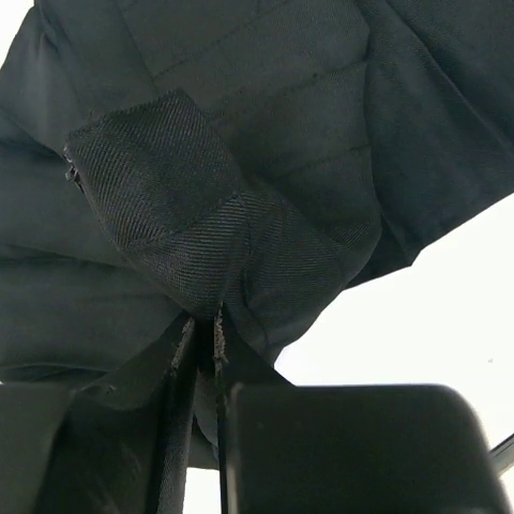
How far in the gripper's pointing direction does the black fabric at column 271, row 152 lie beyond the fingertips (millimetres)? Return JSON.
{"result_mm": 102}
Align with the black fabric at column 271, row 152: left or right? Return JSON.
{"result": "right"}
